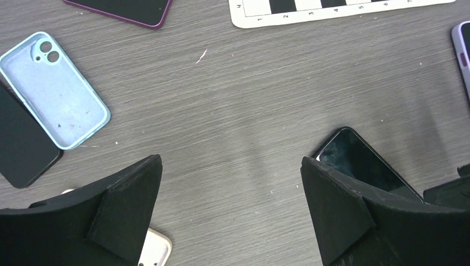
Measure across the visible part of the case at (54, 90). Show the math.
Actual span ≈ 15.5 cm
Edges: (18, 44), (89, 136)
Apparent span = √((89 - 18)² + (136 - 44)²) = 116 px
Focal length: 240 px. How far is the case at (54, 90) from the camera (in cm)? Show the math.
Distance = focal length × actual span / apparent span = 240 × 15.5 / 116 = 32.1 cm
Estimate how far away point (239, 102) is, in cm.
32.1
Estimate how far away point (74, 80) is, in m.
0.309
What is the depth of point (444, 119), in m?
0.330
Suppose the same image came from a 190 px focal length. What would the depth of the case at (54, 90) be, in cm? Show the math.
Distance = focal length × actual span / apparent span = 190 × 15.5 / 116 = 25.4 cm
